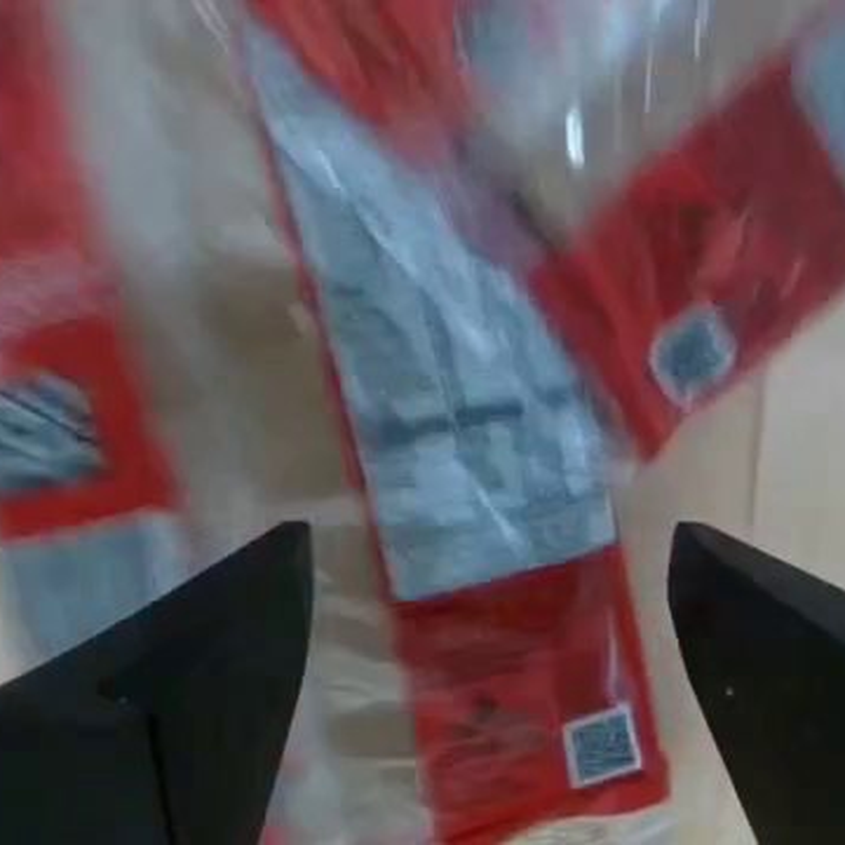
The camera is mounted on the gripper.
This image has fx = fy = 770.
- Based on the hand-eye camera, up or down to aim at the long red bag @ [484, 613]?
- Down
